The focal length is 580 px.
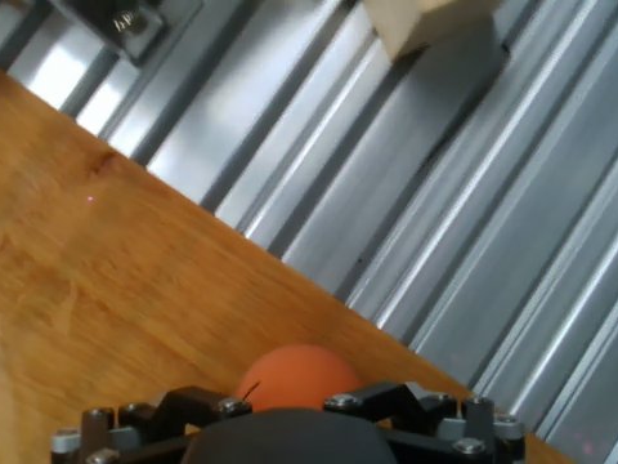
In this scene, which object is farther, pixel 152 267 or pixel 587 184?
pixel 587 184

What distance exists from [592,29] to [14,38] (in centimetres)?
29.2

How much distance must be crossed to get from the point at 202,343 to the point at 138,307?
3.5cm

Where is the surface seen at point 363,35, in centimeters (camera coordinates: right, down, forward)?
(2.8, -10.0, 29.6)

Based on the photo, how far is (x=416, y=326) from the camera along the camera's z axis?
0.958ft

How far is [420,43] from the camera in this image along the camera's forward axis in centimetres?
28.4

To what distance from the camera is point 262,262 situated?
0.28m

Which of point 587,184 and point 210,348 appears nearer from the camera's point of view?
point 210,348

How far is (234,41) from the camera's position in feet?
0.95

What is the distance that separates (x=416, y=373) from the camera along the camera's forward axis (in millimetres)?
289

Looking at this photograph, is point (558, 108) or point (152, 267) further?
point (558, 108)

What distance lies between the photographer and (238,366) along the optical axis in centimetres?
28.1

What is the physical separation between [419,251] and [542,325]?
0.240ft

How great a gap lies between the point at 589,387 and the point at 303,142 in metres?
0.19

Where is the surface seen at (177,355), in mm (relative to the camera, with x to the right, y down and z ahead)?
(-63, 59, 278)

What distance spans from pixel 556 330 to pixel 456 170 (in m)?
0.10

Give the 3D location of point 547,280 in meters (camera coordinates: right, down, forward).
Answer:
(0.121, 0.025, 0.300)

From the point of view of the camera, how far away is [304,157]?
0.29 m

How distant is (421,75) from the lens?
0.978 feet

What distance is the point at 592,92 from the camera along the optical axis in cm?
30.7

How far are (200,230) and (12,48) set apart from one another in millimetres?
126
